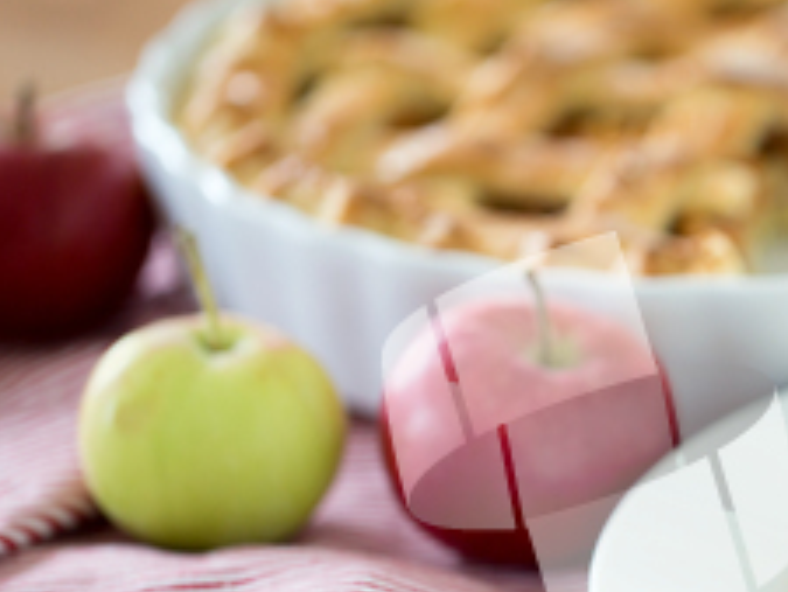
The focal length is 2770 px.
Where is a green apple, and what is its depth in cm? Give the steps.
Location: (208, 432)
Edge pixels: (82, 429), (344, 439)
Apparent size = √((344 - 82)² + (439 - 429)²) = 262 px
Actual size ≈ 5.4 cm
Depth = focal length × actual size / apparent size = 2770 × 5.4 / 262 = 57.1 cm
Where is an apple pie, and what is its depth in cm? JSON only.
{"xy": [733, 82], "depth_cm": 72.4}
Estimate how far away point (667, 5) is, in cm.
77.7
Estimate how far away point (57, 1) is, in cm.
89.2
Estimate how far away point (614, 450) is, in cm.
57.8
